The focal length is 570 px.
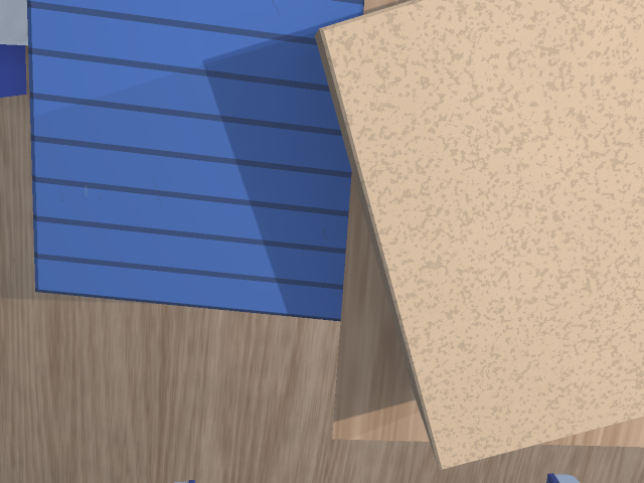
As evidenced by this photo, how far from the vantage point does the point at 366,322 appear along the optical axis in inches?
7.83

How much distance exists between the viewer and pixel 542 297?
0.493ft

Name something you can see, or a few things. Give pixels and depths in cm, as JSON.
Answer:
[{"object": "box", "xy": [503, 208], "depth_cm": 14.2}]

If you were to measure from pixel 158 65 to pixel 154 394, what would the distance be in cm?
89.2

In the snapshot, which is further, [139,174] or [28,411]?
[28,411]

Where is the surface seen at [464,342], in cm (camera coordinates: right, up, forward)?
(3.8, -2.7, 15.3)

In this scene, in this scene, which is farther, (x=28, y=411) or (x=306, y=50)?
(x=28, y=411)

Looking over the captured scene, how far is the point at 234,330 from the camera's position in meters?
0.941

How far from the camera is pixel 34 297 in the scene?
91.1 cm

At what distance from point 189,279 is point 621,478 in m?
1.139

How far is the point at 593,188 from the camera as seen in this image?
142 millimetres

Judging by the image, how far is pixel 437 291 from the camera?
14.9cm

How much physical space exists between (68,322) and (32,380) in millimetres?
129

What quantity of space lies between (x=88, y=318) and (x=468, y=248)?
892 mm

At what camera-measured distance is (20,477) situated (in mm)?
1013

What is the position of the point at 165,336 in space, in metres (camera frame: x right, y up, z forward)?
(-0.257, -0.156, 0.940)

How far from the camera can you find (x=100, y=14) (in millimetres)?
166

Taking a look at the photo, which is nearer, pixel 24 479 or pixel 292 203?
pixel 292 203
